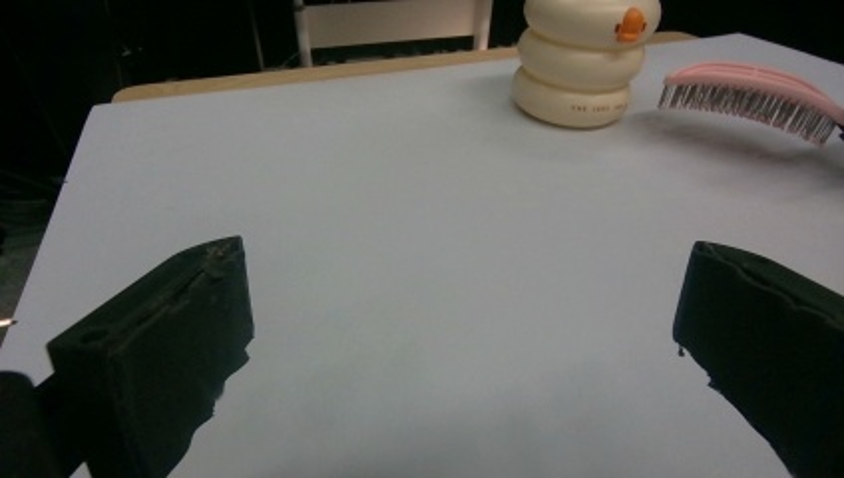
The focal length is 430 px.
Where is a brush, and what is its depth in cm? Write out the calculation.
Position in the image: (751, 92)
Opposite edges: (750, 118), (762, 66)
Apparent size = √((762 − 750)² + (118 − 66)²) = 53 px
Actual size ≈ 3.9 cm
Depth = focal length × actual size / apparent size = 430 × 3.9 / 53 = 31.6 cm
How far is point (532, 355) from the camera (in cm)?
19.4
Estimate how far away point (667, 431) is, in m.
0.169
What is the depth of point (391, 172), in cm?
30.4
